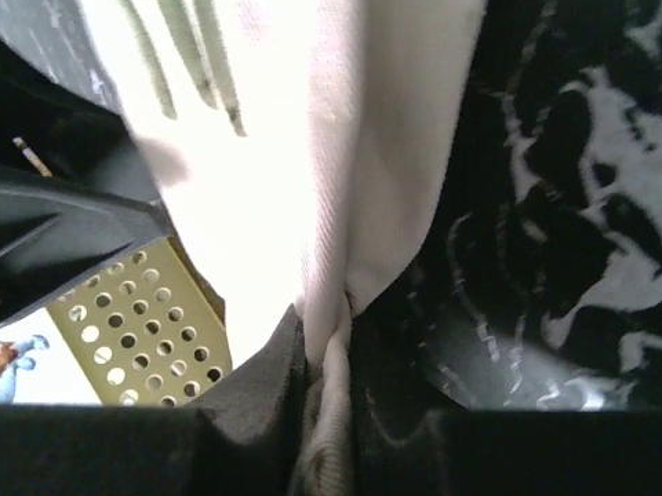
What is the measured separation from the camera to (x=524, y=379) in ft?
0.416

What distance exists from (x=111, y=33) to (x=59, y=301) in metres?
0.207

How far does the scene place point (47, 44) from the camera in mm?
381

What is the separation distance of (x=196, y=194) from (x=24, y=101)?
0.089 metres

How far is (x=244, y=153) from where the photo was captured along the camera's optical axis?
15.9cm

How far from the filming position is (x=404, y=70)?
0.100 m

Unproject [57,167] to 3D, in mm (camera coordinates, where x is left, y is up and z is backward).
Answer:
(114, 34, -225)

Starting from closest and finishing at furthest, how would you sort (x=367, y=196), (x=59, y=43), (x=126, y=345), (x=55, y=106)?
(x=367, y=196) < (x=55, y=106) < (x=126, y=345) < (x=59, y=43)

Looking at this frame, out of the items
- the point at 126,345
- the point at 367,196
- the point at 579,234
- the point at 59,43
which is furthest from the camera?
the point at 59,43

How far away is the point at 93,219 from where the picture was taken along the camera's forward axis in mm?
186

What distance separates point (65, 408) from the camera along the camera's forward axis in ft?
0.111

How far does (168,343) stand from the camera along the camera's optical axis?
1.082ft

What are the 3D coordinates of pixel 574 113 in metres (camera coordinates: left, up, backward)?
(-0.038, 0.021, -0.084)

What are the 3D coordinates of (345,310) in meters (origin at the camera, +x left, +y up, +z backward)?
(-0.003, -0.014, -0.122)

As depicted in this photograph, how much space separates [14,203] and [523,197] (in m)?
0.167

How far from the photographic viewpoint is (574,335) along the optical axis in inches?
4.21

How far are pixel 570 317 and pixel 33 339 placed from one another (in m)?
0.937

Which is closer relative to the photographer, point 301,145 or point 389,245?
point 301,145

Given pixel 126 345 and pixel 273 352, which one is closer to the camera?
pixel 273 352

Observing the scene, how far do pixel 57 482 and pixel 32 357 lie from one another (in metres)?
0.977

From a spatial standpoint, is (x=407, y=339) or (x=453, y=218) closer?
(x=453, y=218)

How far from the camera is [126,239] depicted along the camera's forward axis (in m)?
0.190

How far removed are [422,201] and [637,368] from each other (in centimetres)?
5.2
